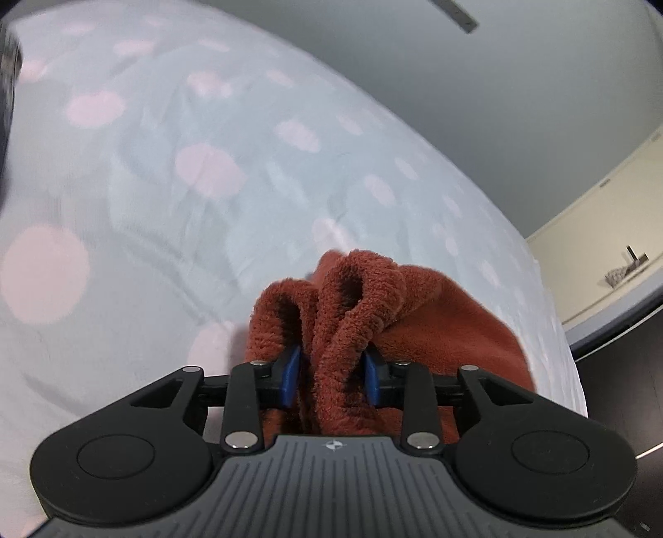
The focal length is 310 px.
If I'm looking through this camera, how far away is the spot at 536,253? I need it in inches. Roughly 75.5 inches
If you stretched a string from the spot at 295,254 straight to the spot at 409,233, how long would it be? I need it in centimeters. Roughly 20.8 centimeters
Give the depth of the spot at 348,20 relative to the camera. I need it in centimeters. Roughly 111.8 centimeters
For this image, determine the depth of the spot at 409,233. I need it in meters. Roughly 0.404 meters
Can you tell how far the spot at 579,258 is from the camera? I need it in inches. Roughly 61.1 inches
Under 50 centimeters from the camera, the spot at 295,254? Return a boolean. True
